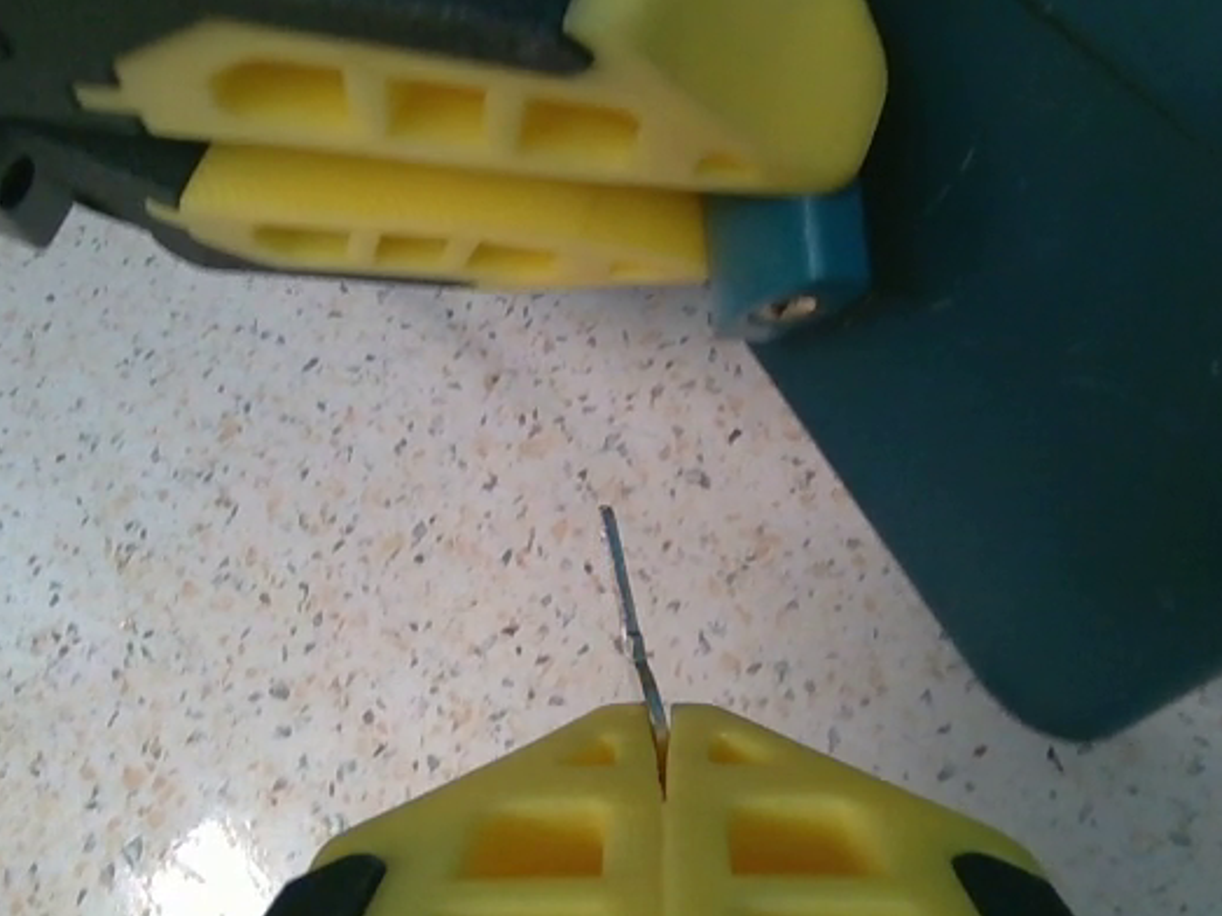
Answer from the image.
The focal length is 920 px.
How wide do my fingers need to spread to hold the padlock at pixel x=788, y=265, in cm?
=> Around 1.7 cm across.
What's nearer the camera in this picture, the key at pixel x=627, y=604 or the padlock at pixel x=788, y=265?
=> The padlock, it seems.
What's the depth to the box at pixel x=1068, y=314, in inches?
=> 3.4 in from the camera.
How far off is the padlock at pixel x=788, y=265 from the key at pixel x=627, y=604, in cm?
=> Roughly 10.3 cm.
